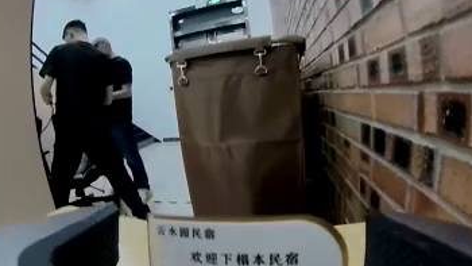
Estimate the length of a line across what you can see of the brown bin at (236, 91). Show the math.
Real size ≈ 35.4 cm
Edges: (180, 127), (302, 125)
Size in pixels = sqrt((302 - 180)^2 + (127 - 125)^2) = 122 px
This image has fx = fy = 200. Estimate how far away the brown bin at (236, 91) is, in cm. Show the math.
Distance = focal length * real size / size in pixels = 200 * 35.4 / 122 = 58.0 cm
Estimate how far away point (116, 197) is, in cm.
170.5
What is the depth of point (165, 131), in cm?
479.9
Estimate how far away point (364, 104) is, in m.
0.363
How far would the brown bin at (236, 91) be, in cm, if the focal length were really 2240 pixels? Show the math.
Distance = focal length * real size / size in pixels = 2240 * 35.4 / 122 = 650.0 cm
